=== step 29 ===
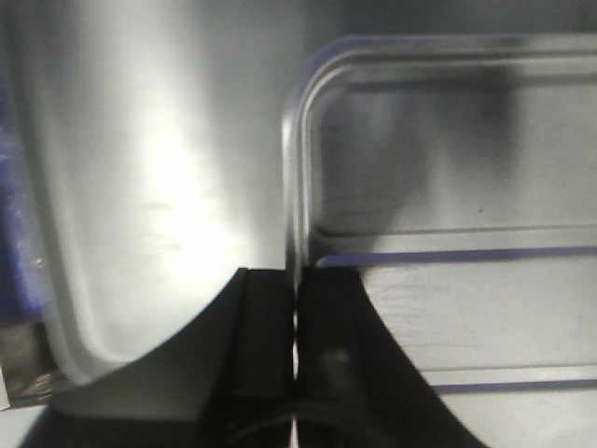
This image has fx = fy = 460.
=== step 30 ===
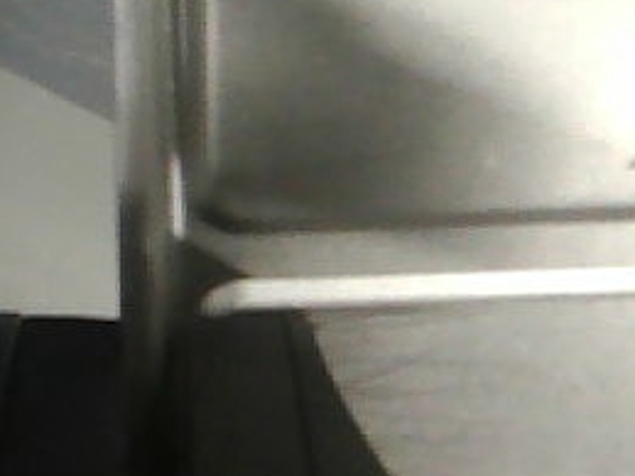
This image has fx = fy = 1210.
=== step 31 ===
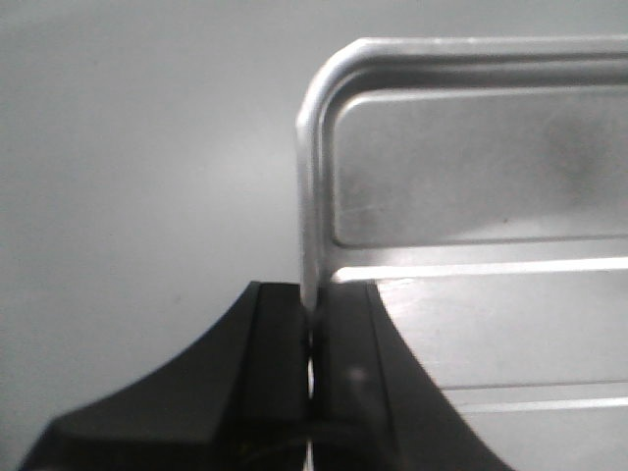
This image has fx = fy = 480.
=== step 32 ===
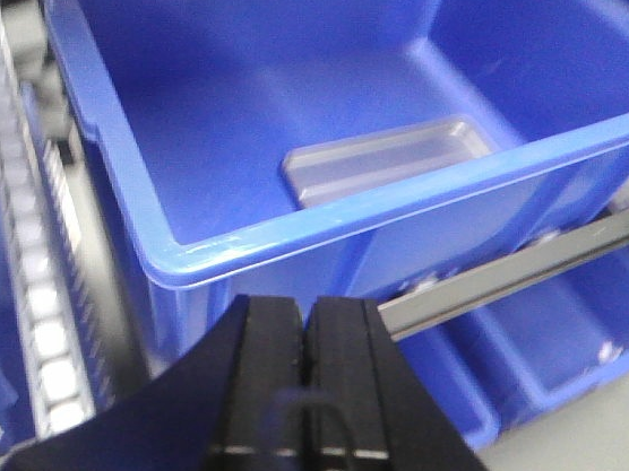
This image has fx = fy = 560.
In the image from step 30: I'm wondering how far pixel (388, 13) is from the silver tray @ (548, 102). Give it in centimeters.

2.1

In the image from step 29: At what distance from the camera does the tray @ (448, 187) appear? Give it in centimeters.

13.2

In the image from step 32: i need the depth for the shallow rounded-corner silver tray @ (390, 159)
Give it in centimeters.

56.8

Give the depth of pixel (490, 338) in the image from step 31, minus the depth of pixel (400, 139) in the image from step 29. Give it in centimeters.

2.9

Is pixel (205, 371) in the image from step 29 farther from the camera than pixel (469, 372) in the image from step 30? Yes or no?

no

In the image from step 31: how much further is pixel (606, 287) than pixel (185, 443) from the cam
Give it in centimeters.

10.2

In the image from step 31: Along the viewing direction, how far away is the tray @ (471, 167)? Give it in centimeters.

13.8

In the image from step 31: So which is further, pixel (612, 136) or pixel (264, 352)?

pixel (612, 136)

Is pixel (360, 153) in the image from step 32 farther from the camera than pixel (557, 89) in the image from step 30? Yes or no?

yes

